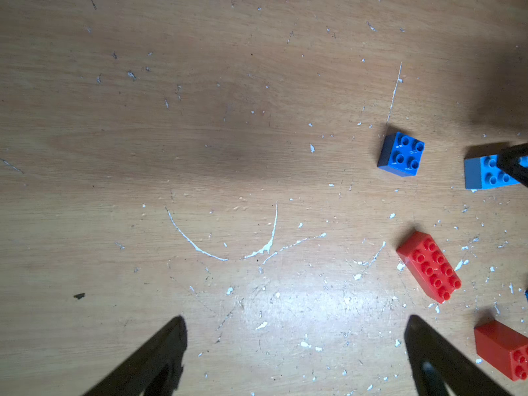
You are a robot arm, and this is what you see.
To keep clear of the red block at (420, 254), which way should the gripper head, right or left, from the camera's view?
(1) right
(2) left
Answer:
(2)
If the camera pans steadily, which direction, left or right, keeps the dark blue square lego brick at (401, 155) in view the longest?
(1) left
(2) right
Answer:
(2)
Should a person facing the camera turn left to look at the red block at (420, 254)?
(1) no
(2) yes
Answer:
(2)
If the dark blue square lego brick at (401, 155) were pushed directly toward the centre of the photo, which way would it move in the image, left or right?
(1) right
(2) left
Answer:
(2)
